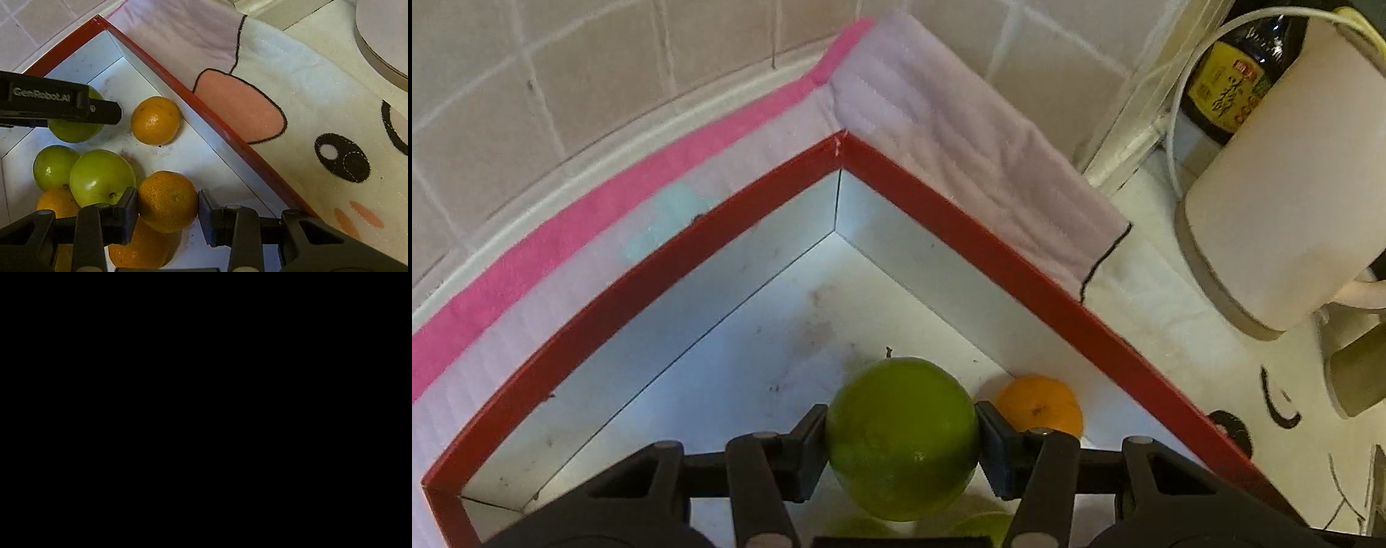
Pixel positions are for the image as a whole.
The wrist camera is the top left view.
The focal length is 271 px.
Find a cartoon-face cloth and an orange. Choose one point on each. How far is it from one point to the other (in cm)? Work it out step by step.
Cartoon-face cloth: pixel (329, 127), depth: about 17.7 cm
Orange: pixel (168, 199), depth: about 12.6 cm
Difference in the image plane: about 12.6 cm
Depth difference = 17.7 - 12.6 = 5.1 cm
Straight-line distance = sqrt(difference in the image plane^2 + depth difference^2) = sqrt(12.6^2 + 5.1^2) = 13.6 cm
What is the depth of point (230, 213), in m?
0.10
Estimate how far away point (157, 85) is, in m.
0.25
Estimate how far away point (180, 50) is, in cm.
29.0
